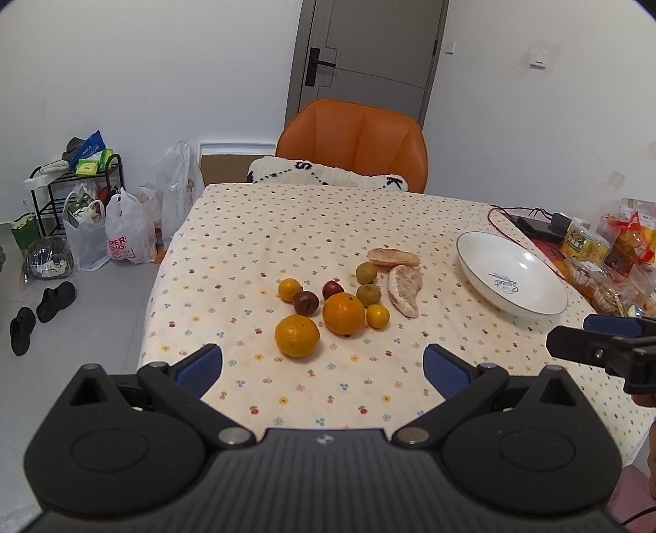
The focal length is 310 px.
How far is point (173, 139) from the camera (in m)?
1.487
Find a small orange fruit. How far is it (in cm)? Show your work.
Pixel: (342, 310)
Opposite edges: (322, 313), (365, 313)
Span in the image = 365 − 322 = 43 px
True span ≈ 4.1 cm
Depth = focal length × true span ÷ span in the image = 310 × 4.1 ÷ 43 = 29.6 cm
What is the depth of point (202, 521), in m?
0.034
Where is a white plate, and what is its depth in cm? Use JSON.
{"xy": [509, 276], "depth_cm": 43.9}
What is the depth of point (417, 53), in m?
1.453
